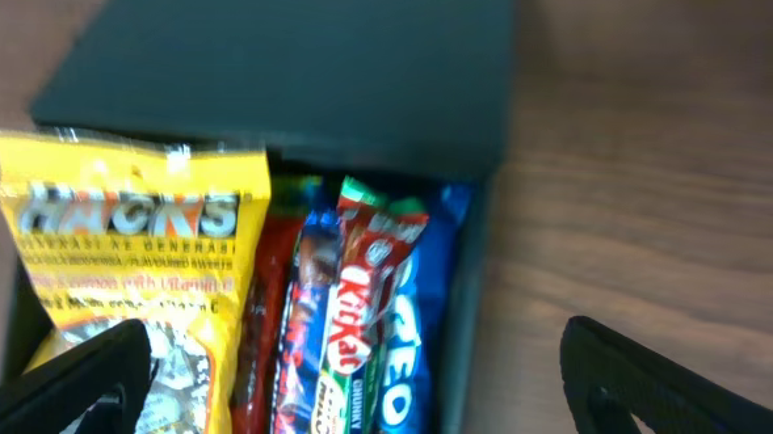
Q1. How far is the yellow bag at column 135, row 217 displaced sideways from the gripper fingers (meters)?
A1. Approximately 0.09 m to the left.

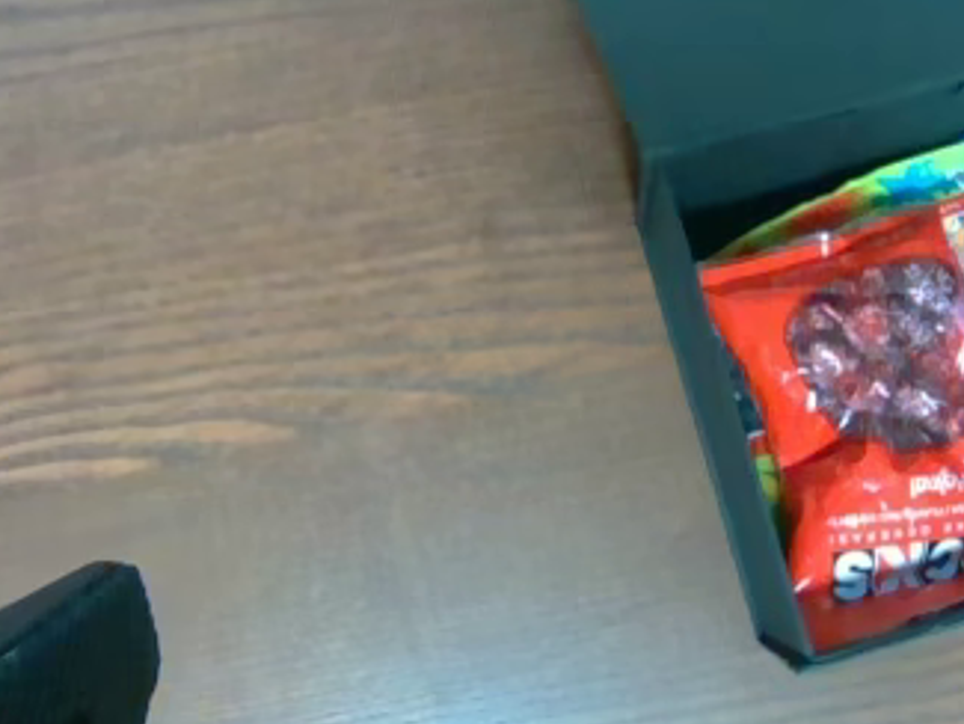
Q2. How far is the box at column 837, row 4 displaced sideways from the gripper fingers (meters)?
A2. Approximately 0.10 m to the right.

